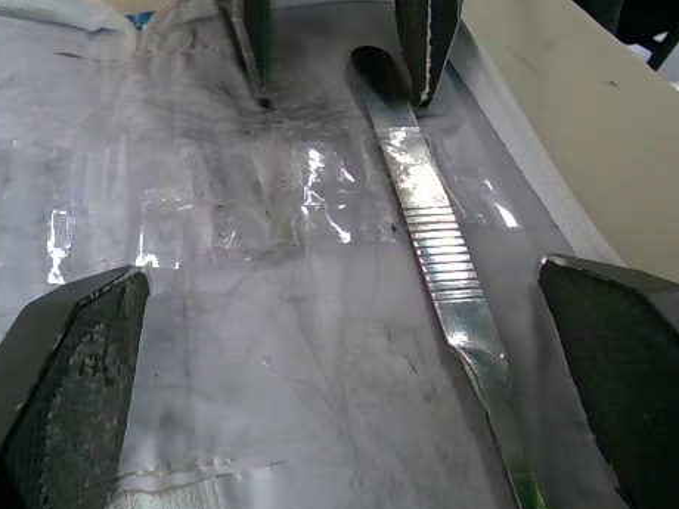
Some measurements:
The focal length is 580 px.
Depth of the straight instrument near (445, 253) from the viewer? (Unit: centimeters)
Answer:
11.0 cm.
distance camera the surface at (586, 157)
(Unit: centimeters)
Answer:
13.6 cm.
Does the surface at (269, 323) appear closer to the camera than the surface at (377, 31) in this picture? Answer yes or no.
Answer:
Yes.
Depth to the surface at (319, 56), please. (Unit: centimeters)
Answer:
14.4 cm.
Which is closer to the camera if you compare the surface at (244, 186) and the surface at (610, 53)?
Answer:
The surface at (244, 186).
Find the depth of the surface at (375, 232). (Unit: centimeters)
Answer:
11.2 cm.
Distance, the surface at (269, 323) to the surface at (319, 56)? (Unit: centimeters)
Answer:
7.7 cm.
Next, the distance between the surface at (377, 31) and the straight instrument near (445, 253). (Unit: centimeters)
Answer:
7.4 cm.
